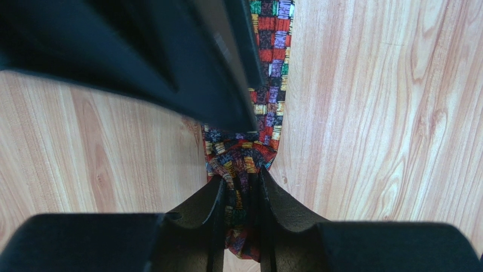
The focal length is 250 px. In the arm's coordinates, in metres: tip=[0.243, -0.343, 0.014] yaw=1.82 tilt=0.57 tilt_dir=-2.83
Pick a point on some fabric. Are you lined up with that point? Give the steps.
Fabric: pixel (239, 152)
Spot straight below the gripper: (243, 169)
Error right in the image ≈ -0.002 m
Error up in the image ≈ 0.017 m
Image right, in the arm's axes = (cos(yaw), sin(yaw)) = (cos(1.82), sin(1.82)) = (-0.247, 0.969)
Image up, in the arm's axes = (-sin(yaw), cos(yaw)) = (-0.969, -0.247)
Move = error right × image right + error up × image up = -0.002 × (-0.247, 0.969) + 0.017 × (-0.969, -0.247) = (-0.016, -0.006) m
Goal = tip + move = (0.243, -0.343) + (-0.016, -0.006) = (0.227, -0.349) m
Length of the move = √((-0.016)² + (-0.006)²) = 0.017 m
Lined up (within 0.02 m)? 0.017 < 0.02, so yes
